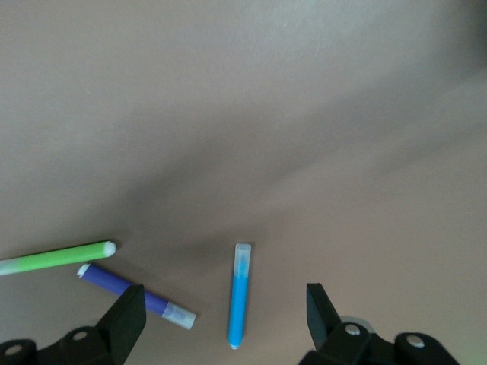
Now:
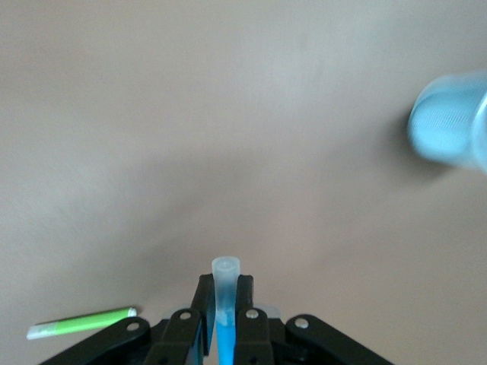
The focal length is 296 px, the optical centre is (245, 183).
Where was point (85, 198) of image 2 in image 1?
[30, 96]
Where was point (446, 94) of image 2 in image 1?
out of view
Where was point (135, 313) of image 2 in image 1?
[113, 249]
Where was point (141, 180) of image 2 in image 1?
[104, 68]
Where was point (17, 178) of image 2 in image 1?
out of view
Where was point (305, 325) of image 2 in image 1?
on the gripper
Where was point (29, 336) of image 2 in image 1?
out of view
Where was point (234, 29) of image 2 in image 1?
out of view
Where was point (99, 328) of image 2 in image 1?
[71, 266]
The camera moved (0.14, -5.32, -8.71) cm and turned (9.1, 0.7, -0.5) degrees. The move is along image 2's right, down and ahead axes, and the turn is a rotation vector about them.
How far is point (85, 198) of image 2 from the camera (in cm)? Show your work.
Same point in image 1: (30, 96)
Lens distortion: small
With the camera's turn undone = (30, 96) rotated by (-9.1, -0.7, 0.5) degrees = (32, 143)
Shift in y = 143 - 198 = -55 px
Pixels from centre = 143 - 183 = -40 px
Depth = (focal length × move down - pixels from centre × move ahead) / shift = (296 × (-5.32) - (-40) × (-8.71)) / (-55) = (-1574.72 - 348.4) / (-55) = -1923.12 / (-55) = 35.0 cm
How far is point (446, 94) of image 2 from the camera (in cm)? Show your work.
Same point in image 1: out of view, so can't triangulate
Depth ≈ 28.7 cm
